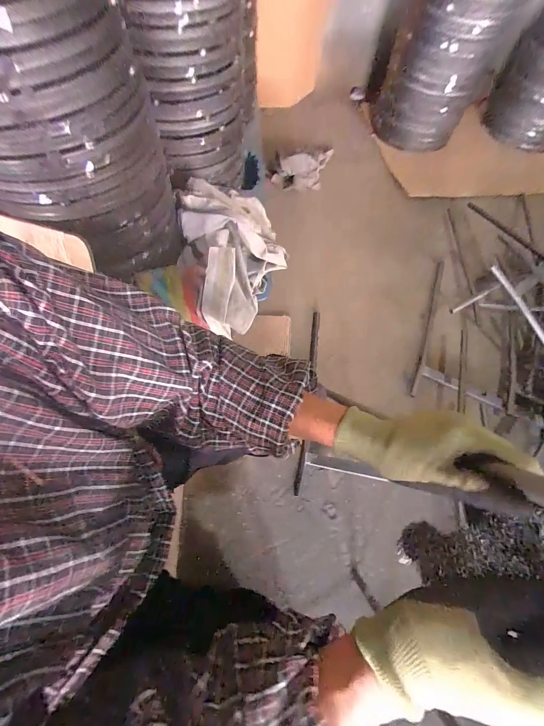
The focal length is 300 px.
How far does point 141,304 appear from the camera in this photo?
0.32m

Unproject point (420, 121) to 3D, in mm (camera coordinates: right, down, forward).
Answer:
(687, -1117, 1411)

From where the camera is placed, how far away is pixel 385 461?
281mm

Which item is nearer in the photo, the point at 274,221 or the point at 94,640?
the point at 94,640

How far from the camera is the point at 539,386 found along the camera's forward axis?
913mm

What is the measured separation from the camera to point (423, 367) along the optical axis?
3.201ft

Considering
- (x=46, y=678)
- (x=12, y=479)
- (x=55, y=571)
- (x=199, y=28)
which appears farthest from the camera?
(x=199, y=28)

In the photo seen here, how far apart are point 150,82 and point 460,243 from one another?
122.7 centimetres

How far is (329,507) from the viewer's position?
0.81m

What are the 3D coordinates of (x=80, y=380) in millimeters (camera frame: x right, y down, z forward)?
(-143, 13, 227)

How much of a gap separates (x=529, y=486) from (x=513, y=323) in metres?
1.10

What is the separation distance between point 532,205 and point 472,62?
69.1 centimetres

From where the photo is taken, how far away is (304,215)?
4.813 ft

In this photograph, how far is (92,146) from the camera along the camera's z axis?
563mm

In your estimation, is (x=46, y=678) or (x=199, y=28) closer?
(x=46, y=678)

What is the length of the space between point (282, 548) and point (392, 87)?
6.217 ft

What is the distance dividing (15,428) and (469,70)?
1786 mm

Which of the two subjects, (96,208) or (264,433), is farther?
(96,208)

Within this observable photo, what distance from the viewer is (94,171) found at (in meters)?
0.59

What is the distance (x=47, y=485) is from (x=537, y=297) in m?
1.35

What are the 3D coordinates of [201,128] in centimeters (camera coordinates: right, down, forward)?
(-20.4, -67.7, 87.9)

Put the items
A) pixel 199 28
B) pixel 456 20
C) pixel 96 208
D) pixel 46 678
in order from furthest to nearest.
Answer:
pixel 456 20
pixel 199 28
pixel 96 208
pixel 46 678

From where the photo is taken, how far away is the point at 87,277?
299 mm
